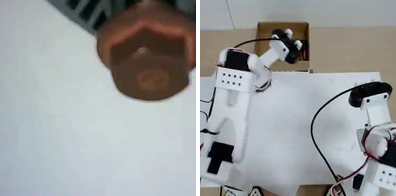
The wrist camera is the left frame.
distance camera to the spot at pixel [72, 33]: 215 millimeters
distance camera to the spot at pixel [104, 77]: 228 millimeters
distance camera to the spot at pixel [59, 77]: 230 millimeters
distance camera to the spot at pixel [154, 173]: 260 millimeters
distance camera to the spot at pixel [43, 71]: 228 millimeters
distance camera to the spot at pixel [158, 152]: 252 millimeters
